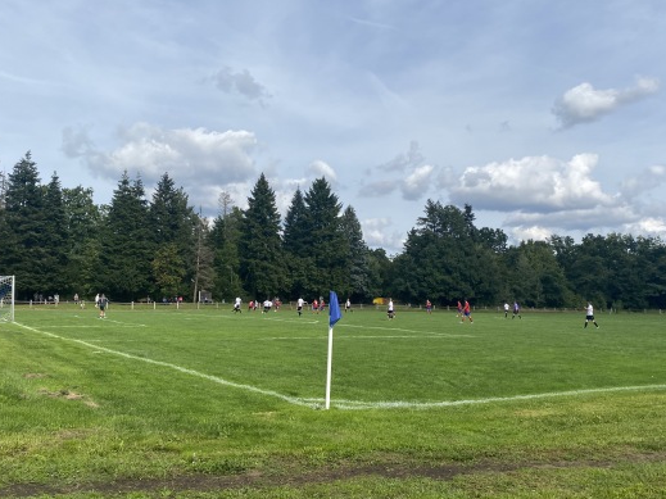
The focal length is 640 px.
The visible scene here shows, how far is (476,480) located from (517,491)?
1.58ft

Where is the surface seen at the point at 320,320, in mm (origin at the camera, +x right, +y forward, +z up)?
(-934, 46128, -5137)

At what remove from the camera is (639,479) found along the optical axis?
6209mm

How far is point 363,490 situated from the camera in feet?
18.9

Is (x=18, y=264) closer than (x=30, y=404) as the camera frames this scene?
No

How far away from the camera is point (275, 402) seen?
10.7 meters

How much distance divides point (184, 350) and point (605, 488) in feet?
49.8

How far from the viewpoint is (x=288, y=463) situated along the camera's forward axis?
6.74 meters

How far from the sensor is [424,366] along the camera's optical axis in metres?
17.0

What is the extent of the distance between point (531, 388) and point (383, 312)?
195ft

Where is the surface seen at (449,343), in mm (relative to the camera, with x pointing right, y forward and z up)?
(4651, 25362, -3739)

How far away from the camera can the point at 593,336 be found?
31.2 m

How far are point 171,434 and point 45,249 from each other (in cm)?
7512

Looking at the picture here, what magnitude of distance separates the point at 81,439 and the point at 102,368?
6.79 m

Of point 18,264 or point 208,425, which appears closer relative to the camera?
point 208,425

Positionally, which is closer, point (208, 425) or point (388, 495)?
point (388, 495)

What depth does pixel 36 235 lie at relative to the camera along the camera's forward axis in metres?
75.5

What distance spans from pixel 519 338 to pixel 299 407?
20.8 metres

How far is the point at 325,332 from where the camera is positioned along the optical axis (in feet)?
99.0

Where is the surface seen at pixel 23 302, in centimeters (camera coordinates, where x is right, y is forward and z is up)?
(-3471, 7089, -592)

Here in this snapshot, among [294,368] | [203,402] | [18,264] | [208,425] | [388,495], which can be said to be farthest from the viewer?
[18,264]

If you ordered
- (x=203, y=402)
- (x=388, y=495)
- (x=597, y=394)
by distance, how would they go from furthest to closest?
(x=597, y=394) → (x=203, y=402) → (x=388, y=495)

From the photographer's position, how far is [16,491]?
561cm
